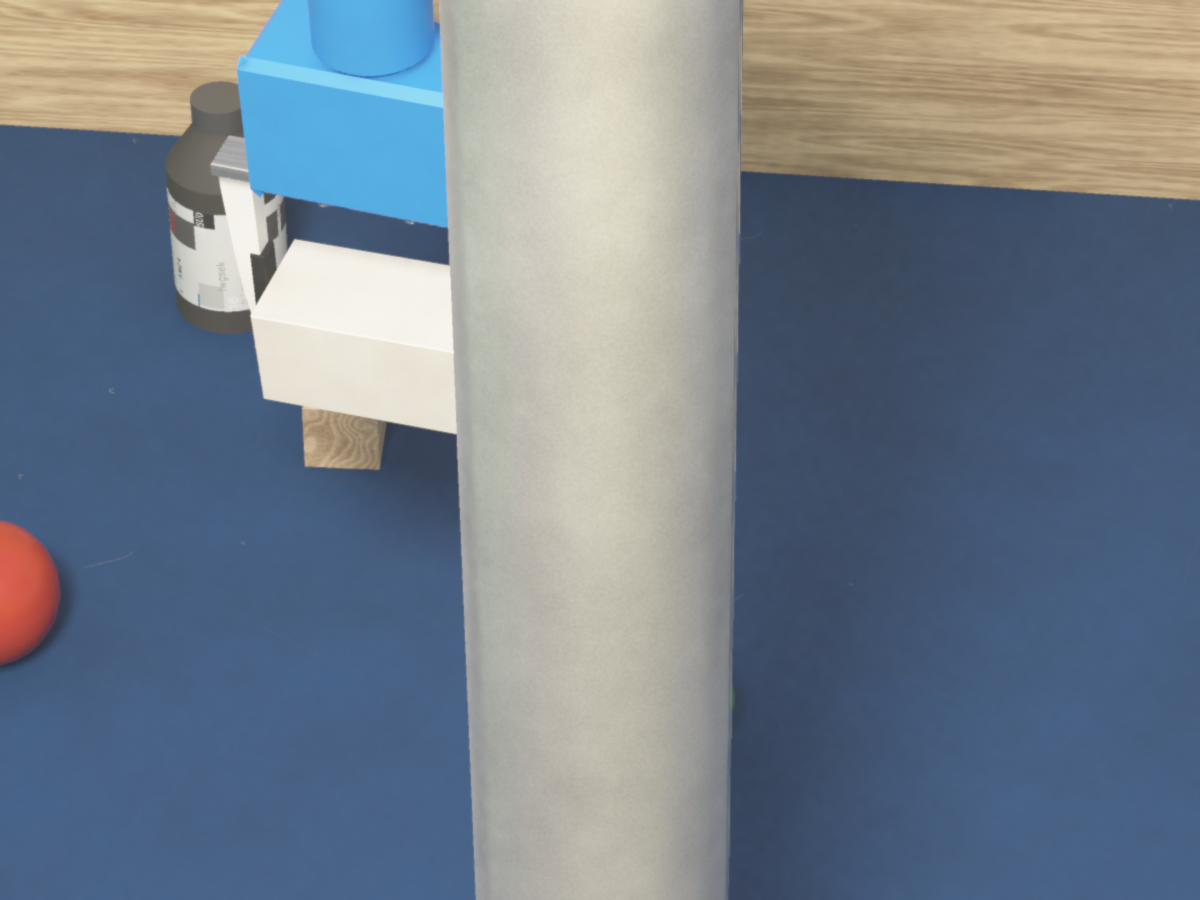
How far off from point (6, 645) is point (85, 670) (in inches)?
1.78

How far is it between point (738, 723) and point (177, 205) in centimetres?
41.4

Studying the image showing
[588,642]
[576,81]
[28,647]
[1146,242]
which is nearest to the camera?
[576,81]

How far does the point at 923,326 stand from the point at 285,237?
0.344 meters

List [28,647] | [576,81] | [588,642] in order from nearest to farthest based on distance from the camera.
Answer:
[576,81], [588,642], [28,647]

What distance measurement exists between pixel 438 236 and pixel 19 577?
1.276 feet

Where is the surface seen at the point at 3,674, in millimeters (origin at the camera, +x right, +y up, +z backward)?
(-276, -104, -1369)

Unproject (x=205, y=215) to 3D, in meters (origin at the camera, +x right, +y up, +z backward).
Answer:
(-0.203, 0.120, -1.519)

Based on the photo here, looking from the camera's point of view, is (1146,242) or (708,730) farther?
(1146,242)

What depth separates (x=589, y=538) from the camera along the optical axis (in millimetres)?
754

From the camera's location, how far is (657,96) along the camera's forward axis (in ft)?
2.273

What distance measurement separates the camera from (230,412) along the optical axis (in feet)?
4.981

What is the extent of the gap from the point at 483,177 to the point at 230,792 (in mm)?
656

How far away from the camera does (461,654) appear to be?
4.552 feet

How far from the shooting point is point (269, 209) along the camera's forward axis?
153.1 cm

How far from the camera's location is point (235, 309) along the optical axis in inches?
61.33

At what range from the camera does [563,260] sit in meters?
0.712

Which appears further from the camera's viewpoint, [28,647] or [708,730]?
[28,647]

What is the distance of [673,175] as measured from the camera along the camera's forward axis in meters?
0.706

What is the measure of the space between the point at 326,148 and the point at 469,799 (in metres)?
0.365

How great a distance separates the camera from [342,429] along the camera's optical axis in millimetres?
1469

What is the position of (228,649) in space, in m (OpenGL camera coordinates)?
(-0.174, -0.093, -1.386)
